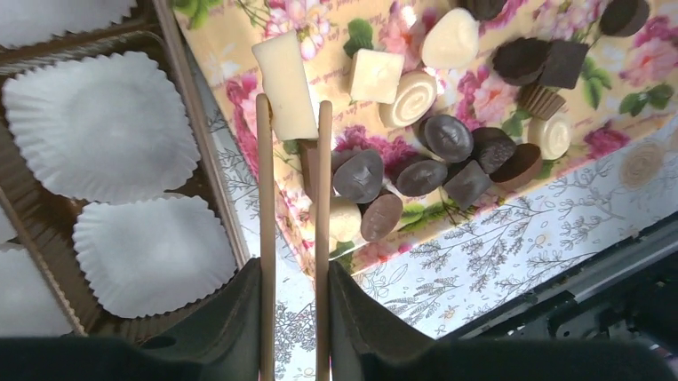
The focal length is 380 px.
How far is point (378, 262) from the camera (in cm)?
26.8
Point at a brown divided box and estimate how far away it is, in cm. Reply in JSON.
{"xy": [41, 212], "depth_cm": 19.9}
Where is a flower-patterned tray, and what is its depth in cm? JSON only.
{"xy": [618, 107], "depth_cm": 27.5}
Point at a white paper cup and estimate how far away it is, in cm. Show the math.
Location: (155, 257)
Edges: (150, 201), (160, 314)
Apparent span = sqrt((160 - 150)**2 + (314 - 201)**2) = 113 px
Physical span ~ 7.1 cm
Depth = focal length * physical span / apparent span = 380 * 7.1 / 113 = 23.9 cm
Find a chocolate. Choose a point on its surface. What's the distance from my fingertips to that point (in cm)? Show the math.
Where the fingertips would meet: pixel (297, 265), depth ~ 14.9 cm
Chocolate: pixel (357, 178), depth ~ 23.6 cm
Ahead = object depth - fingertip depth = 23.6 - 14.9 = 8.7 cm
Right of the fingertips ~ 3.6 cm
Down from the fingertips ~ -4.3 cm
Total distance = sqrt(ahead**2 + right**2 + down**2) = sqrt(8.7**2 + 3.6**2 + (-4.3)**2) = 10.4 cm
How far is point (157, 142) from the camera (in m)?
0.22
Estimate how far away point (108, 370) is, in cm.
3.3
